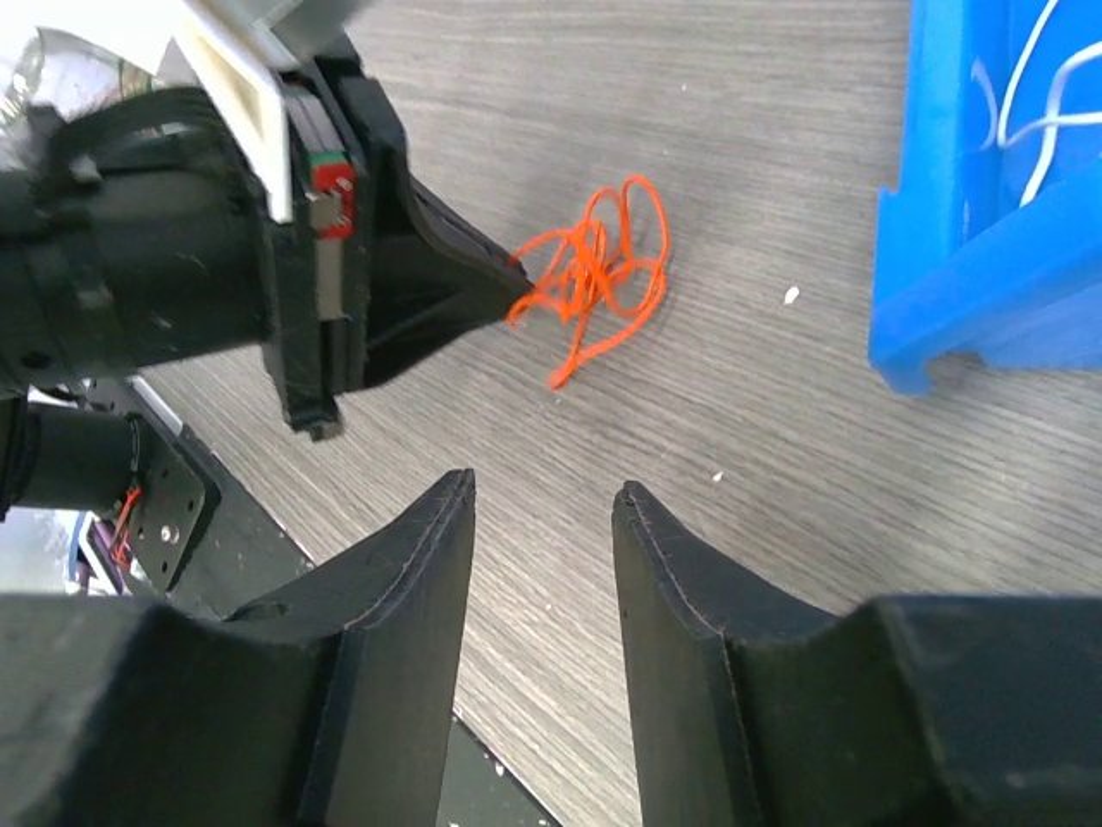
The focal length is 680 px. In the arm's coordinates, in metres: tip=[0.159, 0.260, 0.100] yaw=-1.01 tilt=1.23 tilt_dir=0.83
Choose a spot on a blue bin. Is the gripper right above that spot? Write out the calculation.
Blue bin: at (982, 274)
Spot straight below the gripper: (700, 527)
Offset right in the image ≈ 0.088 m
Offset up in the image ≈ 0.027 m
Image right, in the arm's axes = (cos(yaw), sin(yaw)) = (cos(-1.01), sin(-1.01)) = (0.532, -0.847)
Image up, in the arm's axes = (-sin(yaw), cos(yaw)) = (0.847, 0.532)
Move = offset right · image right + offset up · image up = 0.088 · (0.532, -0.847) + 0.027 · (0.847, 0.532) = (0.070, -0.060) m
New position = tip + move = (0.159, 0.260) + (0.070, -0.060) = (0.229, 0.200) m
Length of the move = √(0.070² + (-0.060)²) = 0.092 m
Lined up (within 0.02 m)? 0.092 ≥ 0.02, so no
